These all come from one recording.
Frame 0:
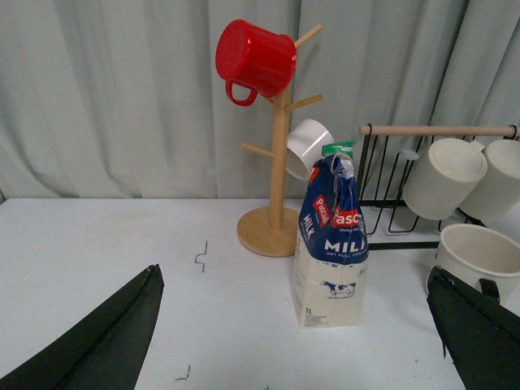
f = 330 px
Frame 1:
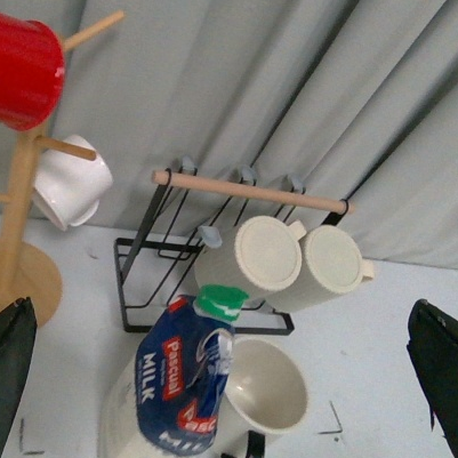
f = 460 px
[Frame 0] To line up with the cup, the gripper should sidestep right.
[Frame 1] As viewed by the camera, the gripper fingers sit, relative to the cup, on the right.
